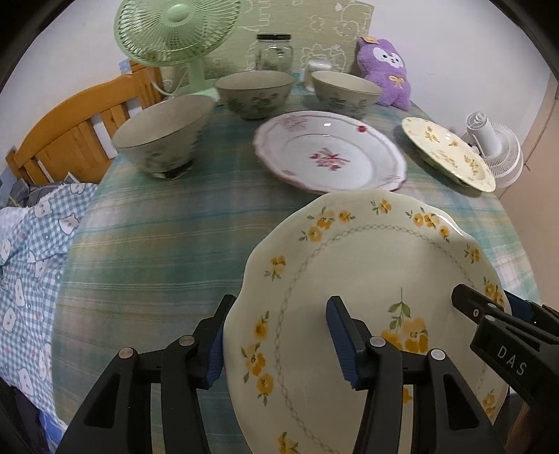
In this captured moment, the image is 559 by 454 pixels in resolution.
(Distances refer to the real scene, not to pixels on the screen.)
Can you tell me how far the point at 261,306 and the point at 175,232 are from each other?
12.9 cm

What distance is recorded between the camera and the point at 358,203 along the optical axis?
141mm

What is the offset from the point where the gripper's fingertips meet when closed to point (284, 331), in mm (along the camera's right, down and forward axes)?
(2, 11, -24)

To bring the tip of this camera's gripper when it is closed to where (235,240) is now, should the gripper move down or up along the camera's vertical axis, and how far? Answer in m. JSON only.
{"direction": "up", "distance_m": 0.038}

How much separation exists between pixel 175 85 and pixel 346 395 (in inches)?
27.44

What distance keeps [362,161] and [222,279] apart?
0.211 meters

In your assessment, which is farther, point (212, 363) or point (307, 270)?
point (307, 270)

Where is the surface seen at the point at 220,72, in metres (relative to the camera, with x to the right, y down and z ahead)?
(-0.161, -0.453, 0.417)

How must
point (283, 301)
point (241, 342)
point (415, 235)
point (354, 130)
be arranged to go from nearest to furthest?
point (241, 342)
point (283, 301)
point (415, 235)
point (354, 130)

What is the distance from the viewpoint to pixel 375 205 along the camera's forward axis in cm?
14.3

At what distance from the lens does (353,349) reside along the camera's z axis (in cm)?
7.0

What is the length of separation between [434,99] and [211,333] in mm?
856

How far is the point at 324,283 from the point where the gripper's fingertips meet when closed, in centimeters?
2.8

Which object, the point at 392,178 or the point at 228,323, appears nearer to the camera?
the point at 228,323

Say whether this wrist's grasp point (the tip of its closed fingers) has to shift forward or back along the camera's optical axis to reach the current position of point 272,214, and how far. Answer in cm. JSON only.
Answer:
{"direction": "forward", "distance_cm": 6.7}

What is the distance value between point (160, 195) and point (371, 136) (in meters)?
0.271

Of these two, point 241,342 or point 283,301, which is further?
point 283,301

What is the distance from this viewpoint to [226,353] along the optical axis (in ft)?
0.270

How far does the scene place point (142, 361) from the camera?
0.062m

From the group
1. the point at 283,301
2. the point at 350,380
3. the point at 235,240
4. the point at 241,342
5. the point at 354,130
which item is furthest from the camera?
the point at 354,130

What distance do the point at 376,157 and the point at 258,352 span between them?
0.821 feet

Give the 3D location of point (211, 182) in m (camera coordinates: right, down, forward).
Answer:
(-0.076, -0.068, 0.220)

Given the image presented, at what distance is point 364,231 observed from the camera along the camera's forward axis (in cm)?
14.2

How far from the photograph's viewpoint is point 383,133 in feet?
0.998

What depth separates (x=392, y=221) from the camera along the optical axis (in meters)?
0.145

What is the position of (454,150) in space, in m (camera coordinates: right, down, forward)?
(0.339, -0.184, 0.290)

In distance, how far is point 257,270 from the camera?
0.352 feet
